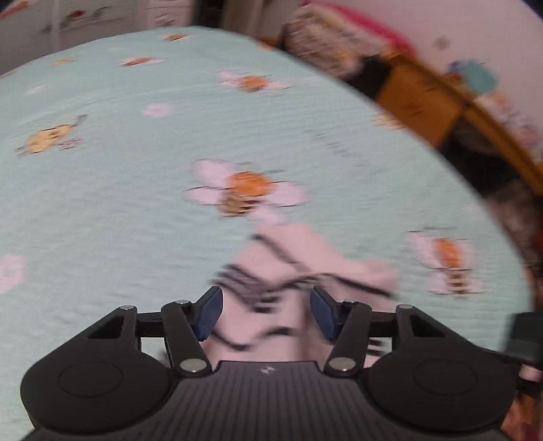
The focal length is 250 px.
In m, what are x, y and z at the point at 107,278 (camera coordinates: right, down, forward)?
(-0.149, 0.045, 0.199)

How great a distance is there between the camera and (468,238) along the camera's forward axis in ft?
1.240

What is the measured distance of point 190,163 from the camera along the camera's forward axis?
0.319 metres

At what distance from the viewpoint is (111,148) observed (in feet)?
0.994

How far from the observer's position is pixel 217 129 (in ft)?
1.253

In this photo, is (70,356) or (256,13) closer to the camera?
(70,356)

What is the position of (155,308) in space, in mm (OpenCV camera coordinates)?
(-96, 68, 197)

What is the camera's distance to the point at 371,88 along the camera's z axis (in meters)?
1.116

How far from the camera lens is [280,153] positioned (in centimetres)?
37.8

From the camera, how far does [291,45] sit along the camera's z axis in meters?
1.216

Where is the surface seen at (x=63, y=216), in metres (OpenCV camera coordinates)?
(-0.233, -0.015, 0.220)

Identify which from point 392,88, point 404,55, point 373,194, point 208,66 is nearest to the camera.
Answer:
point 373,194

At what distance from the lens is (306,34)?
112.5cm

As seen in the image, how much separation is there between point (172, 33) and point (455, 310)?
1302 mm

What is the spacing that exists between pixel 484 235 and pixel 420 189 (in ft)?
0.665

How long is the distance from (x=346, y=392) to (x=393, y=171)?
18.66 inches

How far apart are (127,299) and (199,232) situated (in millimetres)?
101

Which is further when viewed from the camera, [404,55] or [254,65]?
[404,55]

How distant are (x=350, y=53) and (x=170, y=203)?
1270 mm

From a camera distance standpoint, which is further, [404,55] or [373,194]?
[404,55]

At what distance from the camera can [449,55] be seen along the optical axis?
3.357 ft

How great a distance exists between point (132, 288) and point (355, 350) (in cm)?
20.1

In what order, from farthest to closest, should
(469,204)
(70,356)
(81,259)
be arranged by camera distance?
(469,204)
(81,259)
(70,356)
